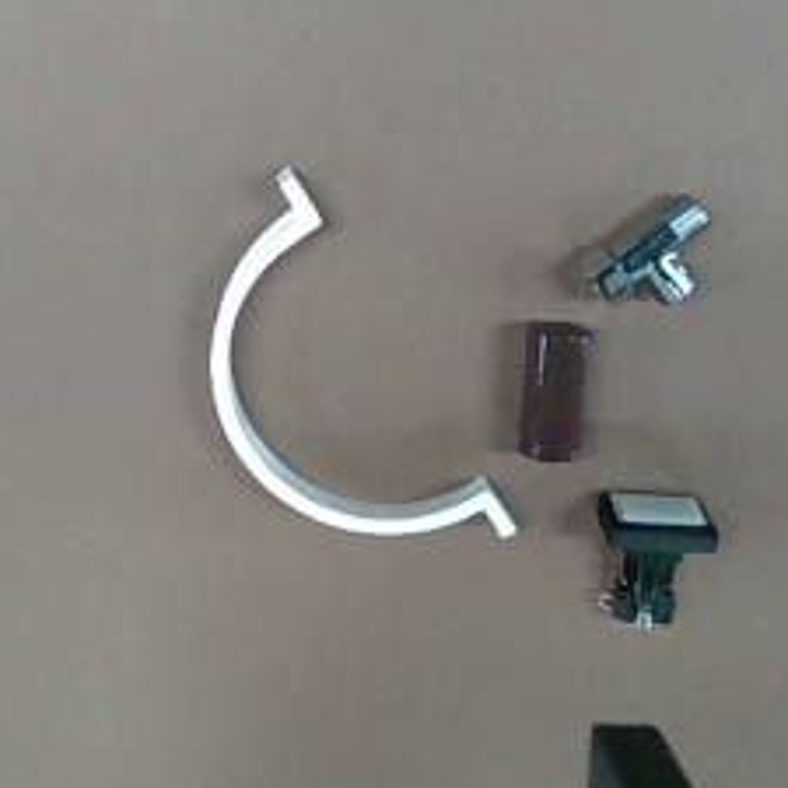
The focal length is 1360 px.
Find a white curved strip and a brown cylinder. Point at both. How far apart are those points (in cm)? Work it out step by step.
White curved strip: at (446, 509), depth ≈ 63.4 cm
Brown cylinder: at (555, 376), depth ≈ 61.7 cm
Gap across the image ≈ 7.9 cm
Depth gap = 63.4 - 61.7 = 1.7 cm
Straight-line distance = √(gap across the image² + depth gap²) = √(7.9² + 1.7²) = 8.1 cm
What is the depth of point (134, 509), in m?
0.663
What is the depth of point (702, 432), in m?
0.647
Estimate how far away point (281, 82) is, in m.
0.621
